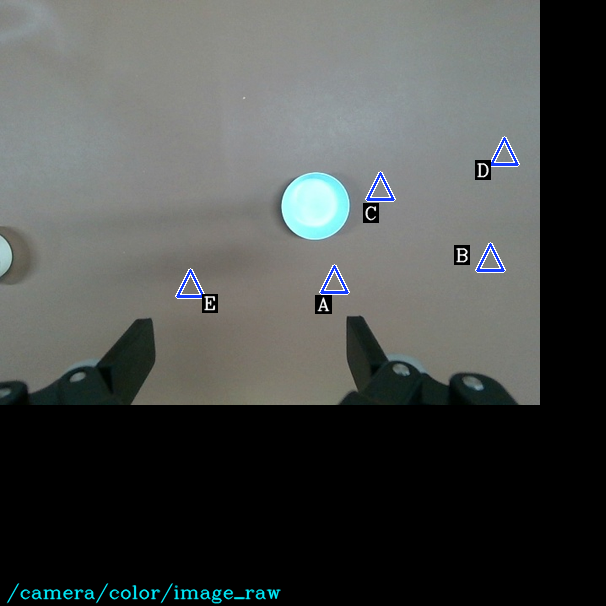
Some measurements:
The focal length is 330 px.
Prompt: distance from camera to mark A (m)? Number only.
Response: 0.638

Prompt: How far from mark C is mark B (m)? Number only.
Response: 0.257

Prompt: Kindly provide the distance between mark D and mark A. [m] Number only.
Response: 0.394

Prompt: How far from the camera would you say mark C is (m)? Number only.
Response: 0.610

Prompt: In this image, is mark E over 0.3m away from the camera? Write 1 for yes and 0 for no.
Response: 1

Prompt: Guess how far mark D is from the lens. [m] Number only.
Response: 0.594

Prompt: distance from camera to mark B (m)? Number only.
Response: 0.623

